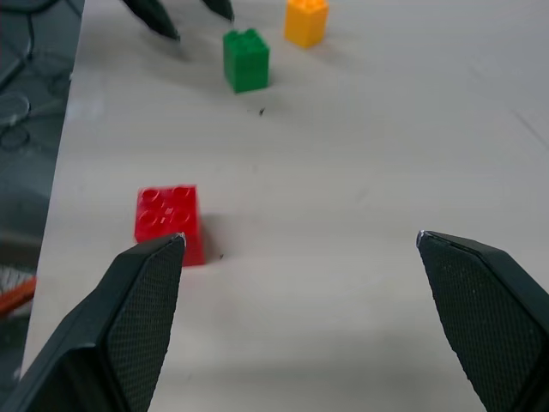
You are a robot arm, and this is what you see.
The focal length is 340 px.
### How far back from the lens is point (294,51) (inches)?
13.2 inches

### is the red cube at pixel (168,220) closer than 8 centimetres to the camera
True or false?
false

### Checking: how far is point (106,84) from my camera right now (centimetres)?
28.2 centimetres

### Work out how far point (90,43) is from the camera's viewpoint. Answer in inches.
12.4 inches

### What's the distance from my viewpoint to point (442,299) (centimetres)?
8.8 centimetres

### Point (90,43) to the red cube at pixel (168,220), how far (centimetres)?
24.8 centimetres

